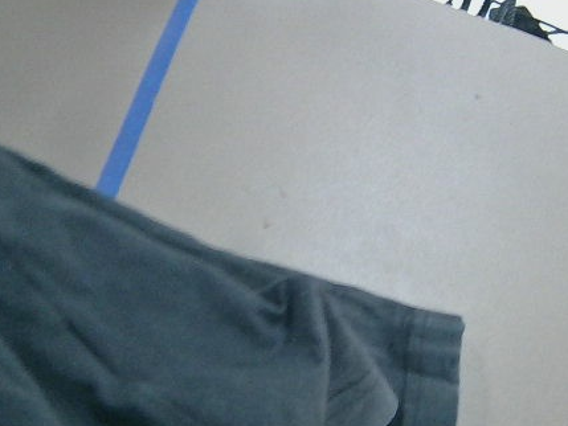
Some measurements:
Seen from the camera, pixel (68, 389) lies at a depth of 22.6cm.
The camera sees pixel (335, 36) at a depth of 37.5cm.
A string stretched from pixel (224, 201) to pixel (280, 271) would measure 4.4cm.
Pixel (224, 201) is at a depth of 29.5cm.
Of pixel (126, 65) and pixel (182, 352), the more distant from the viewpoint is pixel (126, 65).
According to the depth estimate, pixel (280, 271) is 28.0cm from the camera.
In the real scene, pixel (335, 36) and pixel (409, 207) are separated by 12.2cm, point to point.
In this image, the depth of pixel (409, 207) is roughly 32.3cm.
